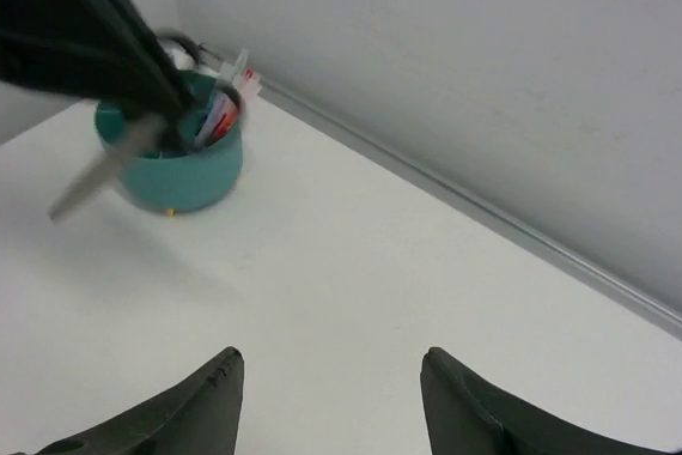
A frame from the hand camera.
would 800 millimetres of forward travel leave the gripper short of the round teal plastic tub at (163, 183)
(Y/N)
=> N
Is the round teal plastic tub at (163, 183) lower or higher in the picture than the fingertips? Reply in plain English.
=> In the picture, the round teal plastic tub at (163, 183) appears higher than the fingertips.
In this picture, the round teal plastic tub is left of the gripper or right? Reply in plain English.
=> Left.
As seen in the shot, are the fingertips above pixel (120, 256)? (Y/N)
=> N.
